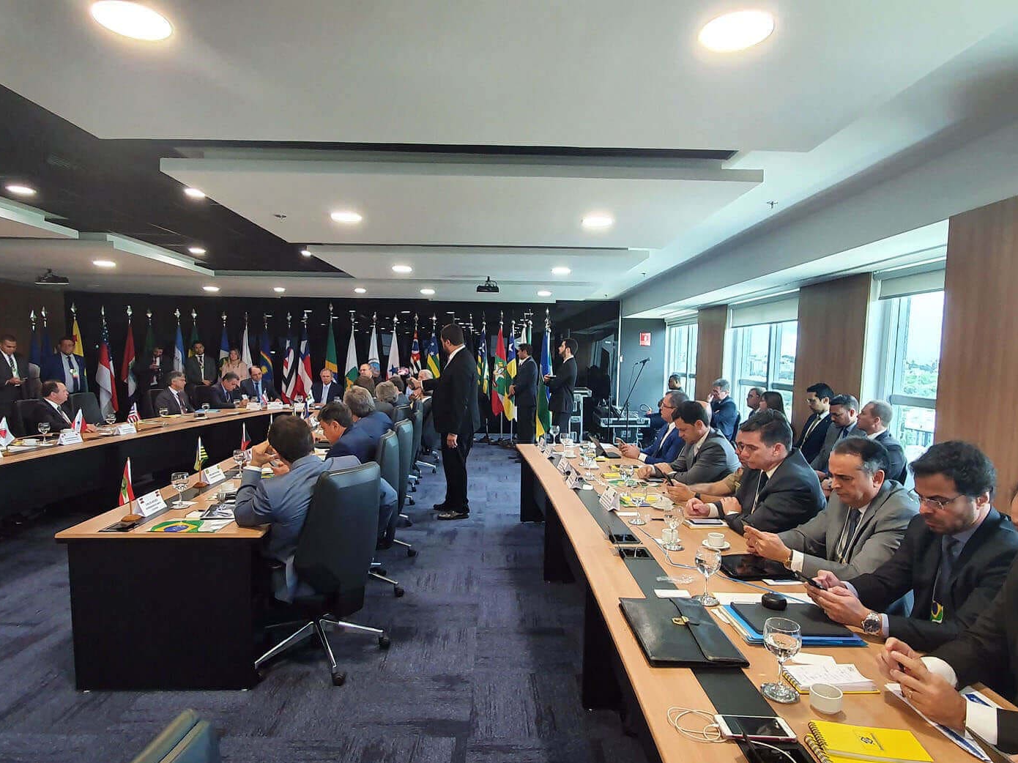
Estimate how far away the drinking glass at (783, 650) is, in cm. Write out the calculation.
Edges: (782, 617), (781, 703)
Real size ≈ 20.6 cm
Apparent size = √((782 − 781)² + (703 − 617)²) = 86 px
Focal length ≈ 590 px
Depth = focal length × real size / apparent size = 590 × 20.6 / 86 = 141.3 cm
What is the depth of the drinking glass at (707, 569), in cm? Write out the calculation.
Edges: (707, 548), (707, 606)
Real size ≈ 18.6 cm
Apparent size = 606 − 548 = 58 px
Depth = focal length × real size / apparent size = 590 × 18.6 / 58 = 189.2 cm
